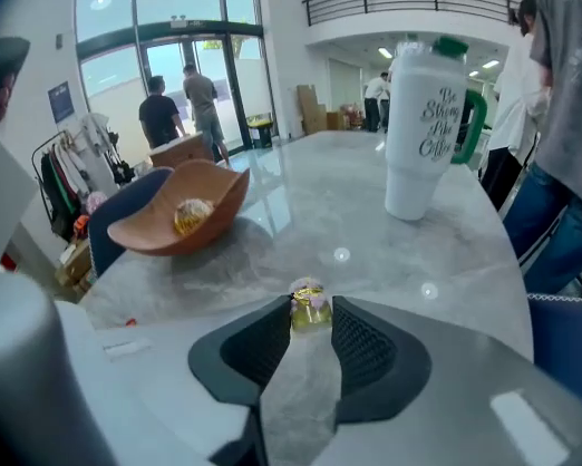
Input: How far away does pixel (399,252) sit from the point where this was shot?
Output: 19.4 cm
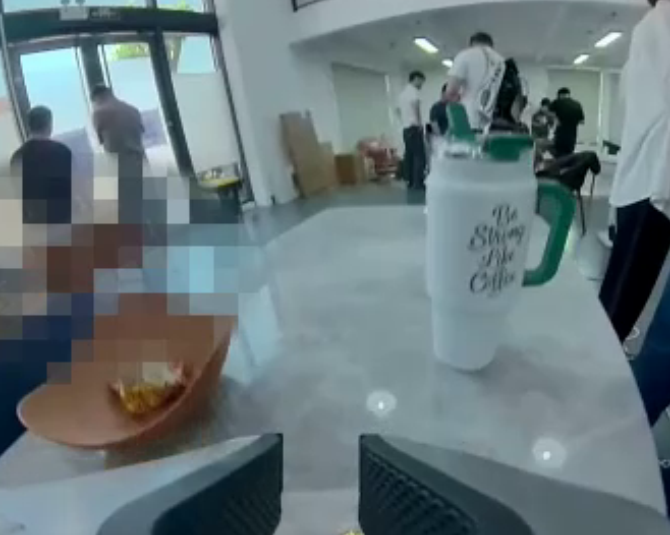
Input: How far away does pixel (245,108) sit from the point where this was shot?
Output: 371.3 cm
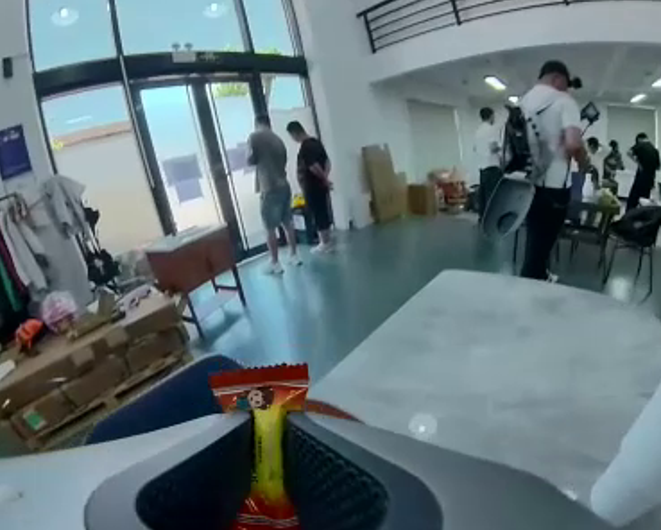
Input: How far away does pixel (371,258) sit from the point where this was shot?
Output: 310.7 cm
